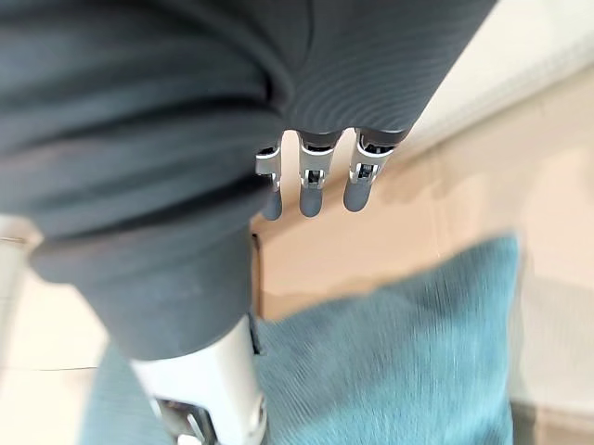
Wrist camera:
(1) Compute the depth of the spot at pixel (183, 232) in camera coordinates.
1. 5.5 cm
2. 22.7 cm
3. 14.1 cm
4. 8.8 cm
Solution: 1
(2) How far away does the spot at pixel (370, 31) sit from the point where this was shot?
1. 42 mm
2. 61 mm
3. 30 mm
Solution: 2
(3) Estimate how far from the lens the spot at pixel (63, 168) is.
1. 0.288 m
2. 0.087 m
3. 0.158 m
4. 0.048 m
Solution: 4
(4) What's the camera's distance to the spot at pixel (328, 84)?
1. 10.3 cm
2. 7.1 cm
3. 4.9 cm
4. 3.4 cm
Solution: 2
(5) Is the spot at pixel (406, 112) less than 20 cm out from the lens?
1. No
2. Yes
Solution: 2
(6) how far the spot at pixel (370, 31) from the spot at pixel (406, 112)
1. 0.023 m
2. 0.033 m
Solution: 2
